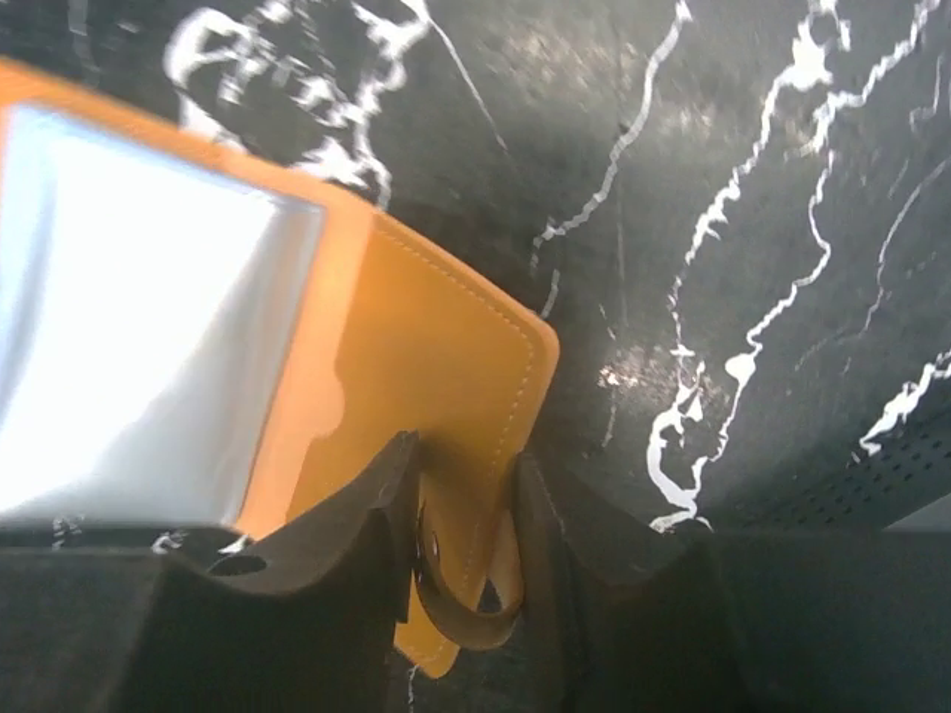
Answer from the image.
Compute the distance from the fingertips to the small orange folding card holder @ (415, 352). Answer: Approximately 2.5 centimetres
